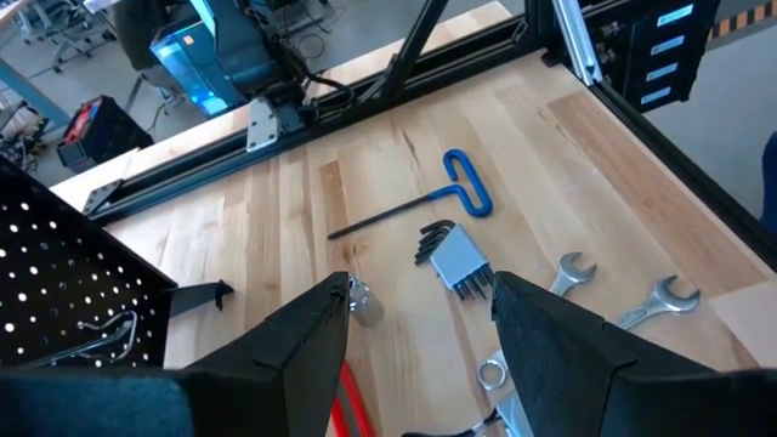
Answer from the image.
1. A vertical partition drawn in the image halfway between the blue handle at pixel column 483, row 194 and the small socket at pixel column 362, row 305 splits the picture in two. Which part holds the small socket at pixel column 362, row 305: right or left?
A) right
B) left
B
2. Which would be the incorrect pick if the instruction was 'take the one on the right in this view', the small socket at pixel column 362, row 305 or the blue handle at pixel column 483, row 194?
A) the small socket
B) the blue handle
A
